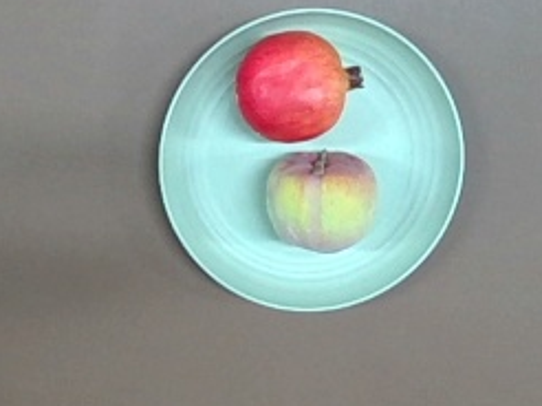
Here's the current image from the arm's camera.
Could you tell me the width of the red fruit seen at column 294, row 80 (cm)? I'd estimate 7.3 cm.
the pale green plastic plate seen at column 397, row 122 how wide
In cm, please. Around 22.4 cm, I'd say.
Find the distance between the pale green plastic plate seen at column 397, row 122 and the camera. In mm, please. Roughly 635 mm.
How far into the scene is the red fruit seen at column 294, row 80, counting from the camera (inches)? 21.9 in or so.
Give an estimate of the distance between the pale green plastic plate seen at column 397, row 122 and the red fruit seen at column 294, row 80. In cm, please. About 11.6 cm apart.
